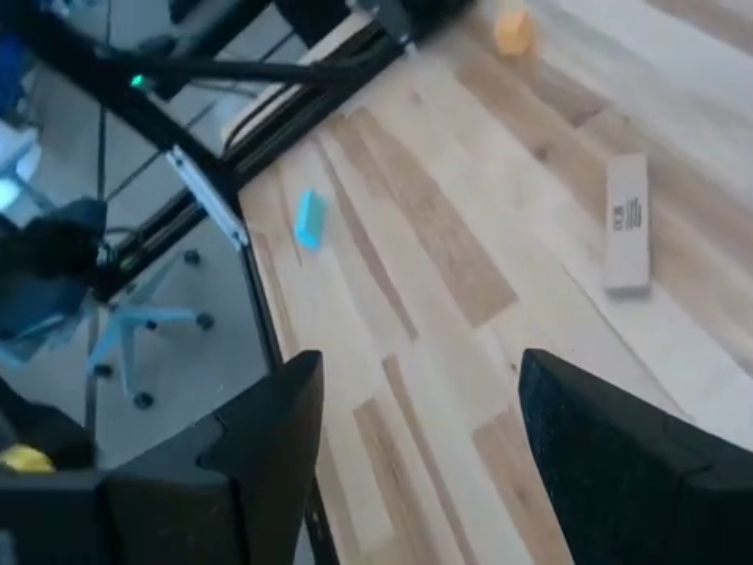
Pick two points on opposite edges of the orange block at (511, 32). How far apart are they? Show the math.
Actual span ≈ 4.3 cm
Edge pixels: (494, 32), (534, 32)
Span in pixels = 534 - 494 = 40 px
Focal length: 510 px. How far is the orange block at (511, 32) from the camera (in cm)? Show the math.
Depth = focal length · actual span / span in pixels = 510 · 4.3 / 40 = 54.8 cm
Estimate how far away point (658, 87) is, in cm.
44.5
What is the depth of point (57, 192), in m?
3.81
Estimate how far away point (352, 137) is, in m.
0.65
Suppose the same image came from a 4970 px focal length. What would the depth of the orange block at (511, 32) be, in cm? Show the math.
Depth = focal length · actual span / span in pixels = 4970 · 4.3 / 40 = 534.3 cm
